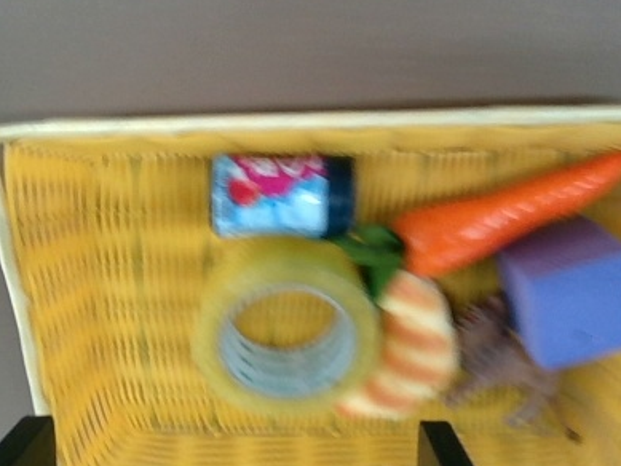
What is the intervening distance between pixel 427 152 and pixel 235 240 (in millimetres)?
130

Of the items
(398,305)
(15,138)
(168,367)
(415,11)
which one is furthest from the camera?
(168,367)

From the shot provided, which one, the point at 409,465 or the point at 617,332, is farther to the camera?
the point at 409,465

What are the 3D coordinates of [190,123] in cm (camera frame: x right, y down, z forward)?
(-5.8, -5.3, 29.3)

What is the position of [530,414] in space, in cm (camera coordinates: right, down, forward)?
(15.3, 12.6, 44.1)

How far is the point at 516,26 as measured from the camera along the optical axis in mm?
351

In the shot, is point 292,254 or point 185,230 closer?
point 292,254

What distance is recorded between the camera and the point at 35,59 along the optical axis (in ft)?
1.132

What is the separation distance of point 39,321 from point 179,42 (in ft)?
0.586

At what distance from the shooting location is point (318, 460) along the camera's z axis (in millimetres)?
451

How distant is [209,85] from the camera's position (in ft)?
1.169

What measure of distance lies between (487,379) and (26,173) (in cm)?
30.8

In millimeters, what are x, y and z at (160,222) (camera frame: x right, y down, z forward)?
(-95, -7, 387)

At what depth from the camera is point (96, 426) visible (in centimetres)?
42.7

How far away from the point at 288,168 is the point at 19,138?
137 mm

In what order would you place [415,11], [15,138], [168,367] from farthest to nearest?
[168,367]
[415,11]
[15,138]

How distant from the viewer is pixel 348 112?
36.7 centimetres

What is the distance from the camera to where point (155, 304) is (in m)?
0.413

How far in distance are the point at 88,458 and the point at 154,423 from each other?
5.1 cm

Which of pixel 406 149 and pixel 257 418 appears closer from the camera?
pixel 406 149

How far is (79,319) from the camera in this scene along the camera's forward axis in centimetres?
39.0

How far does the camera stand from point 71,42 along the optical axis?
0.342 metres

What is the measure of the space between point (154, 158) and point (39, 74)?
82 mm
